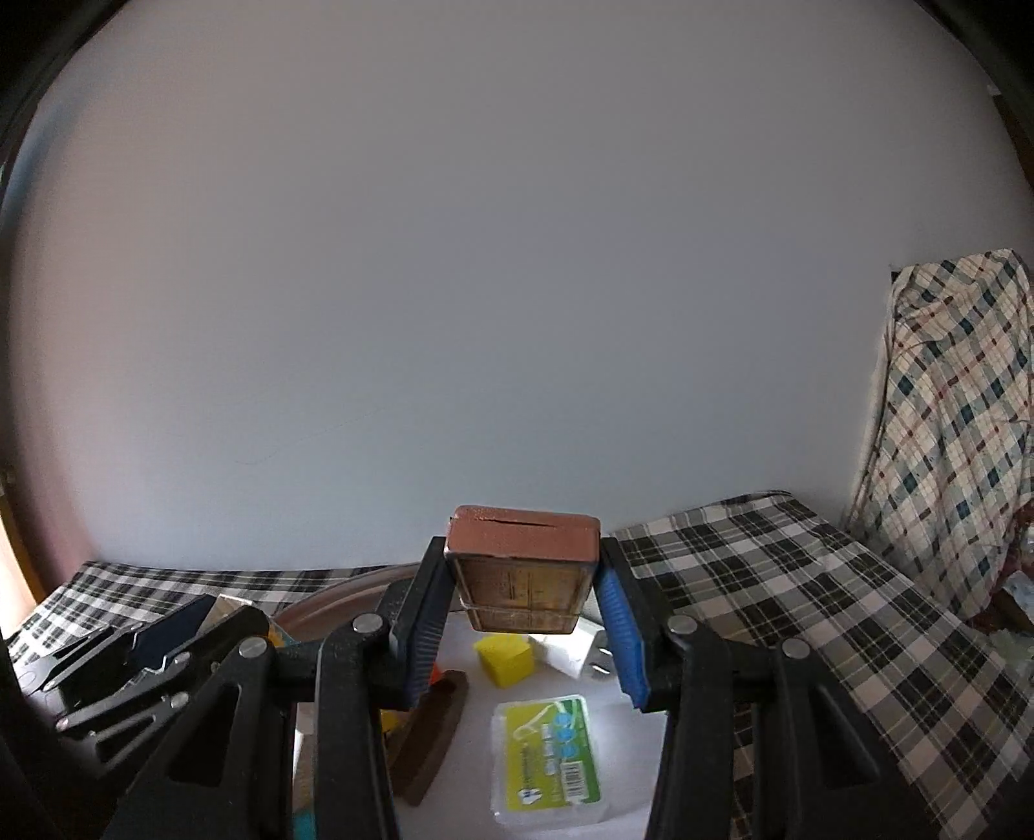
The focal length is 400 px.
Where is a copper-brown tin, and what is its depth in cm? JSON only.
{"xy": [524, 566], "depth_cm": 10.2}
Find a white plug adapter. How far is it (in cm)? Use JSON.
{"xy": [582, 650], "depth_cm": 21.9}
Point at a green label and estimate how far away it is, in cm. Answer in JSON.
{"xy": [550, 760], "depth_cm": 14.7}
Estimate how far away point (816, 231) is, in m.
0.327
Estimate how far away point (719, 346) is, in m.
0.364
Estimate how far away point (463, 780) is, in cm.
15.7
